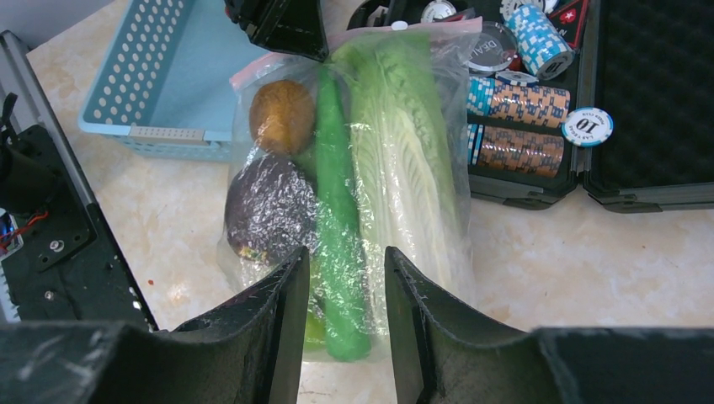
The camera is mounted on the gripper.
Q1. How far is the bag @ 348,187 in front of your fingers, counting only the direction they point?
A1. approx. 3.9 in

